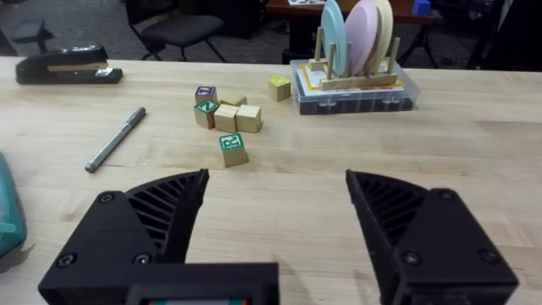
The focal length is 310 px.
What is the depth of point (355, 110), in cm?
50.2
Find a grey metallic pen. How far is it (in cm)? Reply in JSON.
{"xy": [134, 119], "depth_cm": 47.7}
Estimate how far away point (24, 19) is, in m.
3.42
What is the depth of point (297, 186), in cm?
38.4
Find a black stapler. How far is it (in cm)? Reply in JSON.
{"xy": [76, 64], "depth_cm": 56.1}
